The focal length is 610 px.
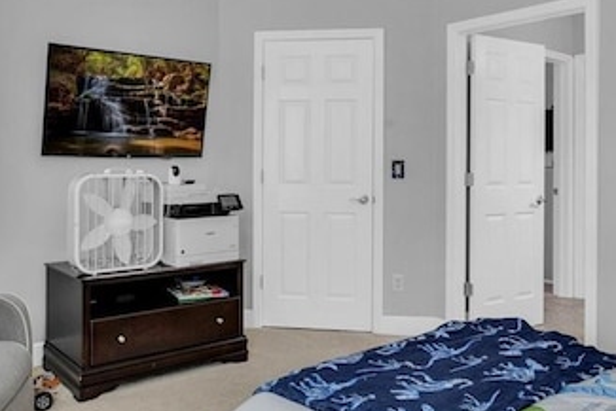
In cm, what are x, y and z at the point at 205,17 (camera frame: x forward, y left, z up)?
(428, 75, 136)

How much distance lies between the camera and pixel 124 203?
3542 mm

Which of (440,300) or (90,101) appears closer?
(90,101)

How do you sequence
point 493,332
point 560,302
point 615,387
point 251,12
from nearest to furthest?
1. point 615,387
2. point 493,332
3. point 251,12
4. point 560,302

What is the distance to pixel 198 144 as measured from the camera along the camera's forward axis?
14.0 ft

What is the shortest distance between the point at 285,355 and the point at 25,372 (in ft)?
5.99

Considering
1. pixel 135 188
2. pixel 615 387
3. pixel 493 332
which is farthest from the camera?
pixel 135 188

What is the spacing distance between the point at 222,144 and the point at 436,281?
180 cm

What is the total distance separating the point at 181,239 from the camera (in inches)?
141

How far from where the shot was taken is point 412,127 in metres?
4.45

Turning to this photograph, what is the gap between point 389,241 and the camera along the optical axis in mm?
4511

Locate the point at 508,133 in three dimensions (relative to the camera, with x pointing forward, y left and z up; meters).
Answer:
(4.64, -1.43, 0.54)

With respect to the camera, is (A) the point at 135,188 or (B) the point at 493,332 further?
(A) the point at 135,188

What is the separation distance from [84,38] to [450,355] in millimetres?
2788

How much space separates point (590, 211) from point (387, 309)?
1512 millimetres

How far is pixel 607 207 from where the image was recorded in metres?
3.62

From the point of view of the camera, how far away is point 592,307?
371cm

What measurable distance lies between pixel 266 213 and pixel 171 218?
3.46ft

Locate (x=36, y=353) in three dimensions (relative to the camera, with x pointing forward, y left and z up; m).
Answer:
(3.49, 1.60, -0.87)

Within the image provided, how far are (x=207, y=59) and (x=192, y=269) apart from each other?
1.61 metres

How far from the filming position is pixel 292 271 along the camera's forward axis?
4.54 m

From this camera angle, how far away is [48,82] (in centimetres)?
343

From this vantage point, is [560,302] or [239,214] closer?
[239,214]
